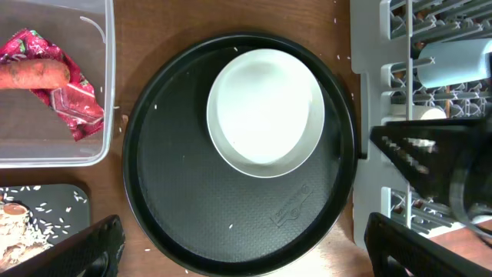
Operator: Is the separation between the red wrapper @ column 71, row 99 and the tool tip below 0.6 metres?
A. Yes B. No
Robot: A. Yes
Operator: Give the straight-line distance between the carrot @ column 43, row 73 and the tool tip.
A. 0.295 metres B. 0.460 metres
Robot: A. 0.295 metres
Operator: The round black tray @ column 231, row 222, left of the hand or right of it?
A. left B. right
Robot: A. left
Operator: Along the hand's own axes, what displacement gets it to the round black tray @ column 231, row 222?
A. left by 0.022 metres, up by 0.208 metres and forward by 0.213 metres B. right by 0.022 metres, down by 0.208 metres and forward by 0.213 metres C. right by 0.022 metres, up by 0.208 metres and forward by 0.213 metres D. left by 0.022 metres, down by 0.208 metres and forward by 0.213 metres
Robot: D. left by 0.022 metres, down by 0.208 metres and forward by 0.213 metres
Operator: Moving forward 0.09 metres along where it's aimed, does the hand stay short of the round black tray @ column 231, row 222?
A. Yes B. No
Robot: A. Yes
